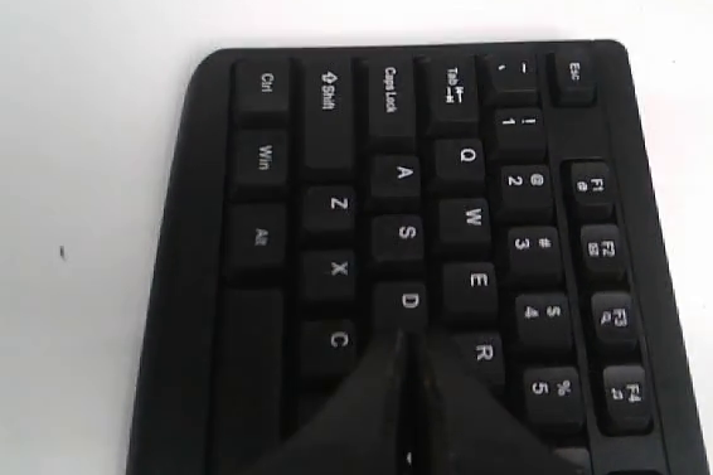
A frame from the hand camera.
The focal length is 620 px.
Which way is the keyboard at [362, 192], left or right of the gripper jaws?
=> left
how far forward along the tool axis is the keyboard relative to the finger tips
Report lengths in centimeters. Roughly is fine. Don't use digits.
=> seven centimetres
What's the image-vertical offset of the keyboard from the gripper's line in the wrist camera (centimeters)? Roughly is fine. Don't use digits.
=> up: two centimetres
